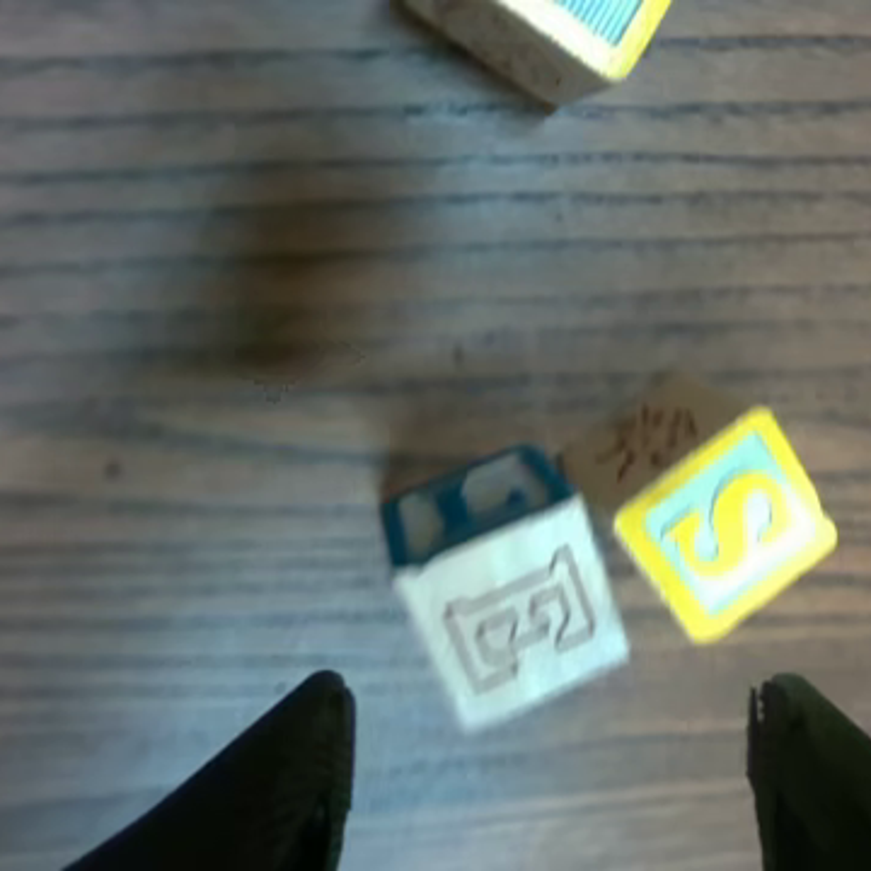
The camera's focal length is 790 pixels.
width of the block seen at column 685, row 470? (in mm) about 30 millimeters
